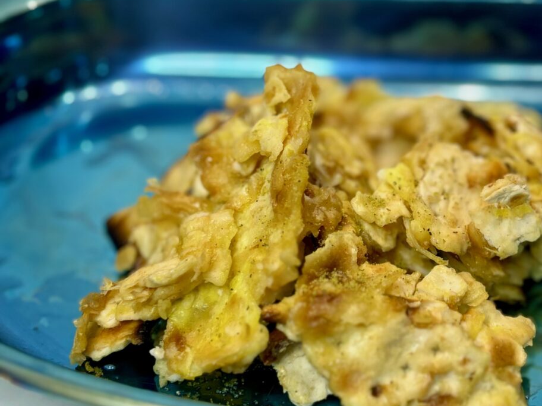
(1) The fried matzo piece at pixel (x=217, y=241) is how far from the camera?
Solution: 240 millimeters.
